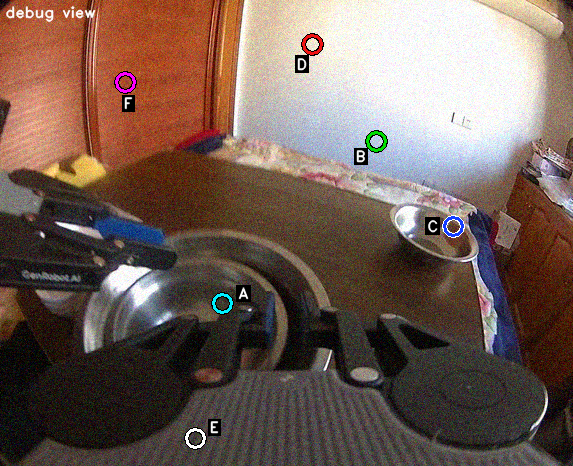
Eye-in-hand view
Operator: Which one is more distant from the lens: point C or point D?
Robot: point D
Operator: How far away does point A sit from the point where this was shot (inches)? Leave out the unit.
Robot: 7.0
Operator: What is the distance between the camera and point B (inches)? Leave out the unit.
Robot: 74.0
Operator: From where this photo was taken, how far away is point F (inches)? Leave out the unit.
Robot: 29.9
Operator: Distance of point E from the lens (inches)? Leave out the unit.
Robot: 1.5
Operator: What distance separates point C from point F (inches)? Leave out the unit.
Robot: 44.7
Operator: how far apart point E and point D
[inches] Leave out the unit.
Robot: 89.1
